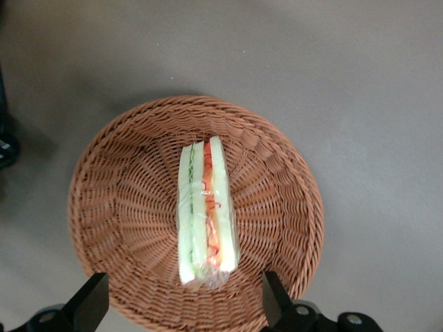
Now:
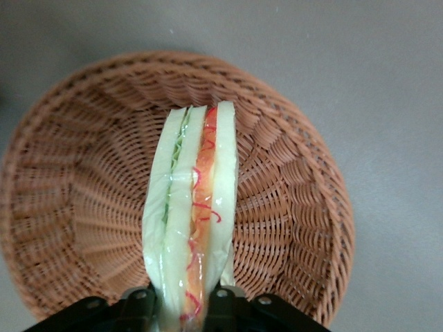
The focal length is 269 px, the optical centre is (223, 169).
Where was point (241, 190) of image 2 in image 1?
[239, 182]
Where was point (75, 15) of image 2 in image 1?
[102, 78]
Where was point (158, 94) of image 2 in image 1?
[170, 124]
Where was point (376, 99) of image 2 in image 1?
[325, 102]
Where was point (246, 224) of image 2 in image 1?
[247, 206]
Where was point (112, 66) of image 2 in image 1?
[139, 112]
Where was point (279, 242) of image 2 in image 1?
[274, 216]
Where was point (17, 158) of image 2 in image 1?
[80, 185]
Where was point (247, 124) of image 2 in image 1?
[235, 135]
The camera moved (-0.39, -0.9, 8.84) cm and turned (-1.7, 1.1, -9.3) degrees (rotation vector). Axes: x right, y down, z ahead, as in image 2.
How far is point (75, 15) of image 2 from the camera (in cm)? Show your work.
Same point in image 1: (102, 78)
Lens distortion: small
Corrected for the turn = (102, 78) rotated by (1.7, -1.1, 9.3) degrees = (112, 49)
Parallax in x = 112 - 75 = 37 px
Pixels from centre = 112 - 223 = -111 px
Depth = (focal length × move right - pixels from centre × move ahead) / parallax = (269 × (-0.39) - (-111) × 8.84) / 37 = (-104.91 - (-981.24)) / 37 = 876.33 / 37 = 23.7 cm
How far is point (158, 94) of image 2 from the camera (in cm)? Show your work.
Same point in image 1: (170, 124)
Lens distortion: small
Corrected for the turn = (170, 124) rotated by (1.7, -1.1, 9.3) degrees = (173, 107)
Parallax in x = 173 - 158 = 15 px
Pixels from centre = 173 - 223 = -50 px
Depth = (focal length × move right - pixels from centre × move ahead) / parallax = (269 × (-0.39) - (-50) × 8.84) / 15 = (-104.91 - (-442)) / 15 = 337.09 / 15 = 22.5 cm
